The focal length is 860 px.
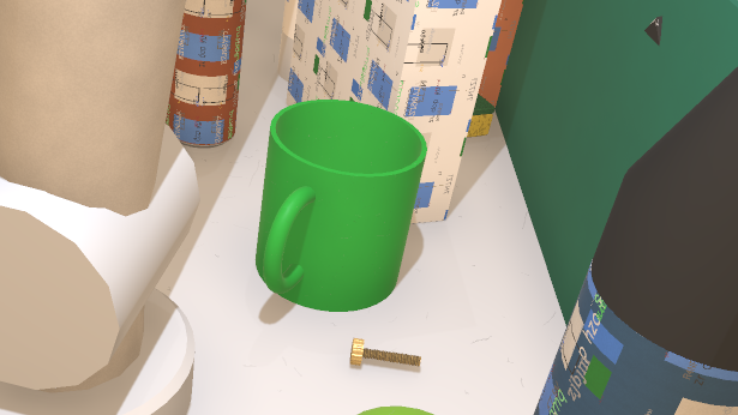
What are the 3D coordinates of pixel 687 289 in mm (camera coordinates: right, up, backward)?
(98, -25, -267)

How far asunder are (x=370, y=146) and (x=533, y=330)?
15.0 cm

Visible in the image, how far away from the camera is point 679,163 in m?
0.269

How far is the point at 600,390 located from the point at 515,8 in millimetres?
489

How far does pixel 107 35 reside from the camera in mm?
284

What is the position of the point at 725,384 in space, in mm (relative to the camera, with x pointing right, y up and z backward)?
(114, -57, -278)

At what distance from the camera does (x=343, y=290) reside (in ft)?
1.624

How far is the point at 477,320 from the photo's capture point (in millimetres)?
518

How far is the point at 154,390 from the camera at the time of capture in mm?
381

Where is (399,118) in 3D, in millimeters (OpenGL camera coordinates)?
(18, 54, -519)

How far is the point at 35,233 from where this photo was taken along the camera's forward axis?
30.6 centimetres

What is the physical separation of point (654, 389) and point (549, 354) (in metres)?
0.218

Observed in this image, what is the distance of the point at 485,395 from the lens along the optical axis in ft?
1.524

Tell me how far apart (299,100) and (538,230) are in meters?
0.219

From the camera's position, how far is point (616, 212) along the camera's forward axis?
0.293 m

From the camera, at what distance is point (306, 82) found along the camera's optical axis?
2.205ft
